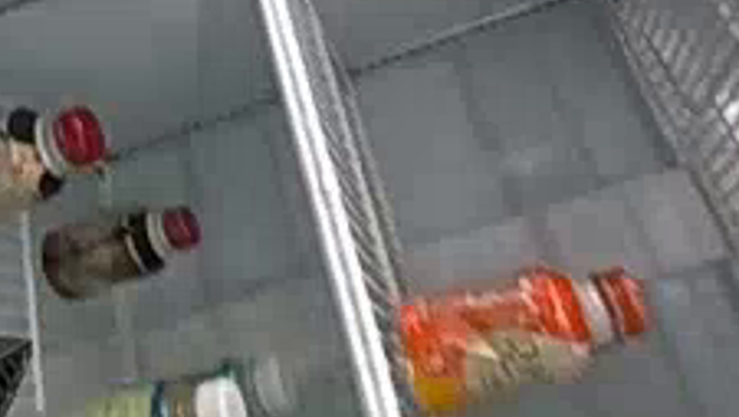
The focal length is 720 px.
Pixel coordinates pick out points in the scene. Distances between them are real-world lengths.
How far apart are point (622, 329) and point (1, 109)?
0.515m

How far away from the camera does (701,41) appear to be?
22.61 inches

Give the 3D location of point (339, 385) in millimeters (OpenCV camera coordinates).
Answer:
(-29, 159, 663)

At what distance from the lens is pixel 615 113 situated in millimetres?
715

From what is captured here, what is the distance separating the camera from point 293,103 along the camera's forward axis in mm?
368

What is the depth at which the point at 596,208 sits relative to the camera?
678 millimetres

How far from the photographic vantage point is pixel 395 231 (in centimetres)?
70.3

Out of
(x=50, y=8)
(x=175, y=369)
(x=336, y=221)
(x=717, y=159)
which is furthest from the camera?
(x=175, y=369)

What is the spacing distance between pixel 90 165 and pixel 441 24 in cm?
38.1

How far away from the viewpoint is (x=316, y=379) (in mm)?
669

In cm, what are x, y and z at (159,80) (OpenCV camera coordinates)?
(-19.7, -12.0, 64.2)

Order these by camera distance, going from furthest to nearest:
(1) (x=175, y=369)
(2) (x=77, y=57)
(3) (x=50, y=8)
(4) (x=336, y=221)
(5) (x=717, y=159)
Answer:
(1) (x=175, y=369) > (5) (x=717, y=159) > (2) (x=77, y=57) > (3) (x=50, y=8) > (4) (x=336, y=221)

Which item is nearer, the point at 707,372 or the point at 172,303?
the point at 707,372

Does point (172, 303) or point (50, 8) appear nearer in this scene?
point (50, 8)

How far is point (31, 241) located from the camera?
634 mm

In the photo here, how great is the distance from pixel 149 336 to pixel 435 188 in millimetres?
322

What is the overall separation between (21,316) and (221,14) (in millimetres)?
299

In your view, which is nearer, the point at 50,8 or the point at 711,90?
the point at 50,8

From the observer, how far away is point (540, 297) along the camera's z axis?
0.390 metres

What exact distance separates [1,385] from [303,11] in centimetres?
44.9

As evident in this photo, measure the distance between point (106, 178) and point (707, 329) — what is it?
1.954 ft

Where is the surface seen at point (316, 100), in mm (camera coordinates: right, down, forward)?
(-34, -69, 445)

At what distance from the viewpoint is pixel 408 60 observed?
736mm
